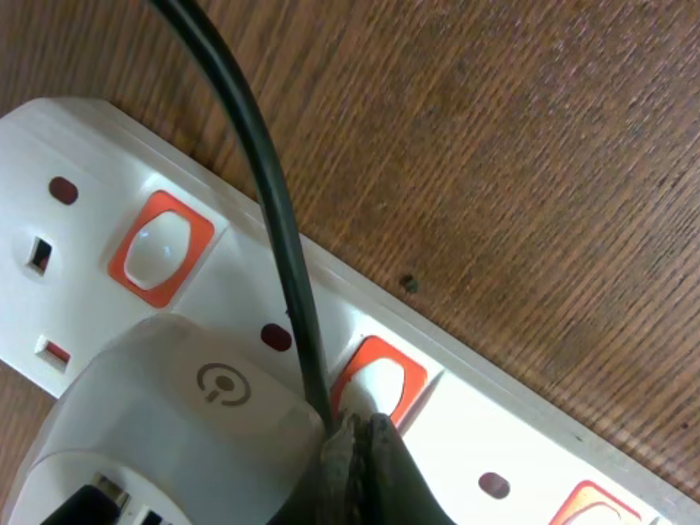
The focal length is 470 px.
What distance separates the surface at (533, 266) from the camera?
1) 4.2 inches 2) 2.8 inches
1) 4.2 inches
What is the depth value of the surface at (379, 495)?
1) 1.7 inches 2) 4.9 inches 3) 3.5 inches 4) 2.4 inches
4) 2.4 inches
Which is nearer to the camera, would you say: the surface at (381, 314) or the surface at (327, 480)?
1) the surface at (327, 480) 2) the surface at (381, 314)
1) the surface at (327, 480)
For the log: distance between the surface at (407, 426) and the surface at (216, 161)?
1) 3.1 inches 2) 2.1 inches 3) 4.5 inches
1) 3.1 inches
How do the surface at (216, 161) and the surface at (683, 35) compare, which is closer to the camera?
1) the surface at (216, 161) 2) the surface at (683, 35)
2) the surface at (683, 35)
depth from camera for the surface at (407, 426)
1) 3.9 inches 2) 6.3 inches
1) 3.9 inches
how far apart the surface at (683, 35) and the surface at (327, 480)
1) 2.0 inches 2) 4.0 inches 3) 7.9 inches 4) 1.0 inches
2) 4.0 inches
